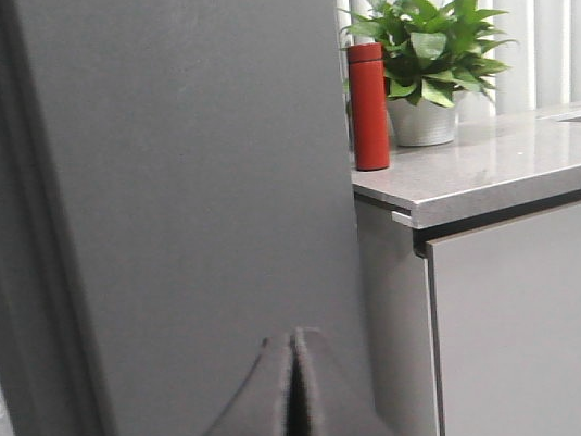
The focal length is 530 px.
(1) Give an estimate of the distance between the spot at pixel x=465, y=272 and the spot at pixel x=190, y=48. I need it in metres.
Solution: 0.583 meters
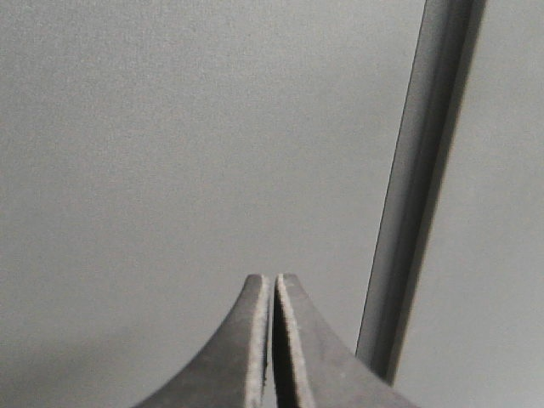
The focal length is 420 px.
(2) Give an estimate of the distance between the spot at pixel x=249, y=289 and the spot at pixel x=360, y=161. I need it in metres.
Solution: 0.171 meters
